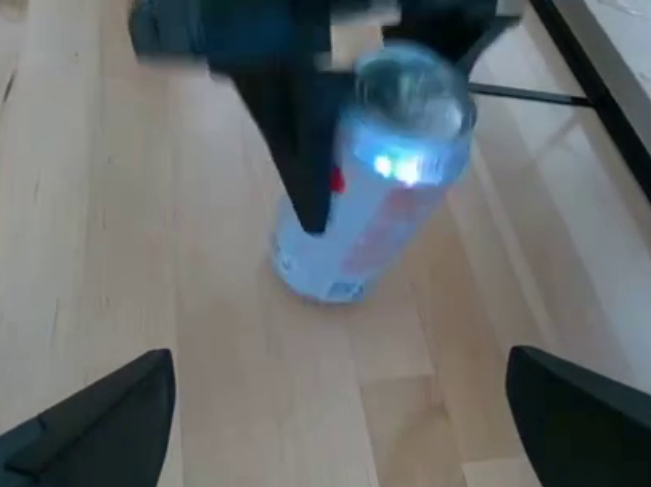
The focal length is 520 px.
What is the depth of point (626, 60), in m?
0.50
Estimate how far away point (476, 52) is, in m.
0.22
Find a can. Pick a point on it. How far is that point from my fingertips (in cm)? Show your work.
Where the fingertips would meet: pixel (340, 379), depth ≈ 10.9 cm
Can: pixel (410, 113), depth ≈ 20.0 cm
Forward = object depth − fingertip depth = 20.0 − 10.9 = 9.1 cm
Right of the fingertips ≈ 3.6 cm
Down from the fingertips ≈ -8.7 cm
Total distance = √(forward² + right² + down²) = √(9.1² + 3.6² + (-8.7)²) = 13.1 cm
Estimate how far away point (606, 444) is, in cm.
7.7
